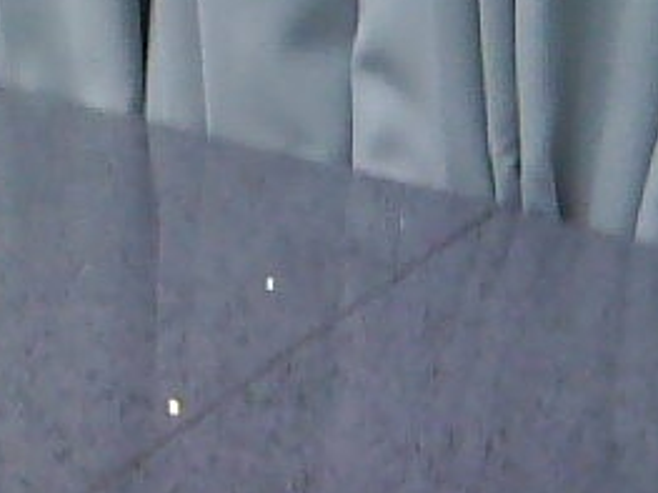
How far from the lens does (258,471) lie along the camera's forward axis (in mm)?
341

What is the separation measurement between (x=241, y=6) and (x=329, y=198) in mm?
108

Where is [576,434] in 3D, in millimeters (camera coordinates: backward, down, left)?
(-371, 57, -75)

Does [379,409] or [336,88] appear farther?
[336,88]

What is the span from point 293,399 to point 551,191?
20.6 centimetres

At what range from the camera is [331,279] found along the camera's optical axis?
18.51 inches

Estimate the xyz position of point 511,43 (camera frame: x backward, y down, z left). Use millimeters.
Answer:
(-526, -84, -76)

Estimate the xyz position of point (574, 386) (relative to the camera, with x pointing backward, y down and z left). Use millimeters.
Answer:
(-401, 46, -80)

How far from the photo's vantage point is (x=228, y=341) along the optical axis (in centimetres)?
41.7

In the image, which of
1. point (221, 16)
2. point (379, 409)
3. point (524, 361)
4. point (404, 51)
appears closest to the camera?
point (379, 409)

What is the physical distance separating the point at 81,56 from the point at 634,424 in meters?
0.393

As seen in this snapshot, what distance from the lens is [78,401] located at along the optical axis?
0.372 metres

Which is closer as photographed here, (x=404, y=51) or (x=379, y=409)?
(x=379, y=409)

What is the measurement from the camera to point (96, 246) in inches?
19.27

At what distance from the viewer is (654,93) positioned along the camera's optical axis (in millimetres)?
521

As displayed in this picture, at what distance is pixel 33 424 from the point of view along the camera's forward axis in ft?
1.177

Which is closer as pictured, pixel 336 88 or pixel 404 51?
pixel 404 51

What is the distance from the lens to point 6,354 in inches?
15.72

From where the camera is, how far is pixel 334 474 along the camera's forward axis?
1.123 feet

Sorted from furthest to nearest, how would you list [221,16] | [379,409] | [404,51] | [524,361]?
[221,16], [404,51], [524,361], [379,409]

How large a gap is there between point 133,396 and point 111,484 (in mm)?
50

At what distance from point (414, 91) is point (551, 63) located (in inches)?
2.73

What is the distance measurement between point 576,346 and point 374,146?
0.192m
